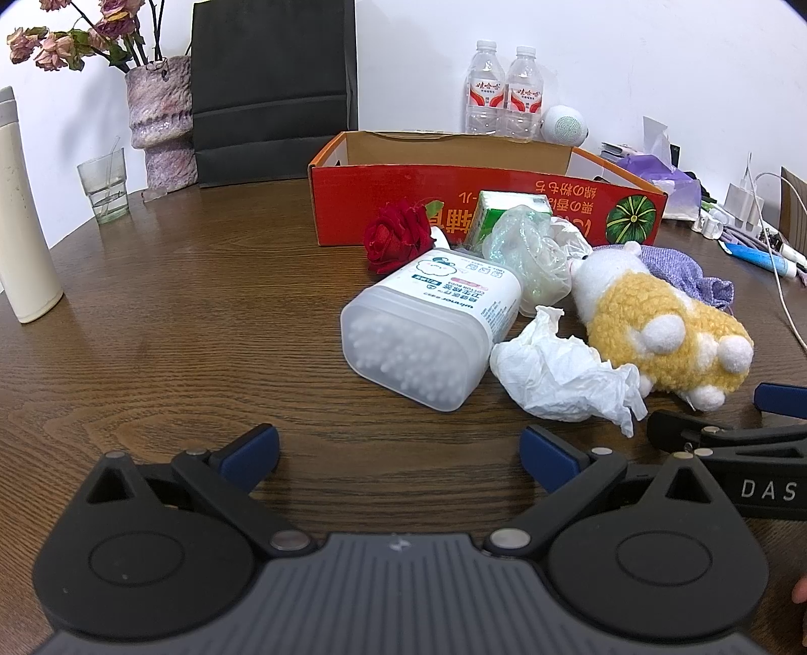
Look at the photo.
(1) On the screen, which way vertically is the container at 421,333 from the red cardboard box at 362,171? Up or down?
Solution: down
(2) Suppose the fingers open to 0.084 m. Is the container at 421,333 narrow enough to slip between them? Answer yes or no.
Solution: yes
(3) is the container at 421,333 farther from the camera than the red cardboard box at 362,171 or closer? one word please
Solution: closer
